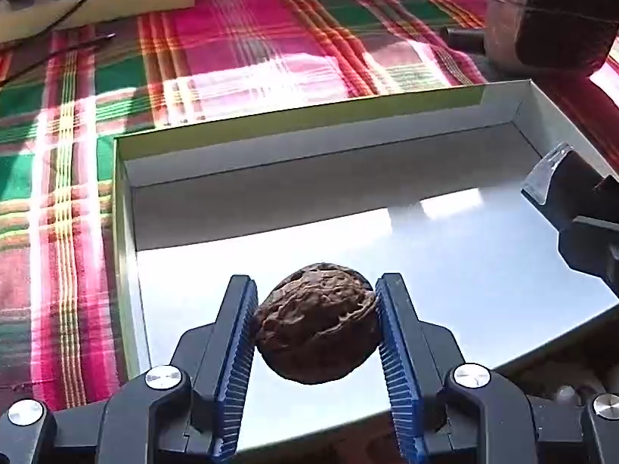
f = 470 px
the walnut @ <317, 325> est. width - 31 millimetres
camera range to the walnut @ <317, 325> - 102 millimetres
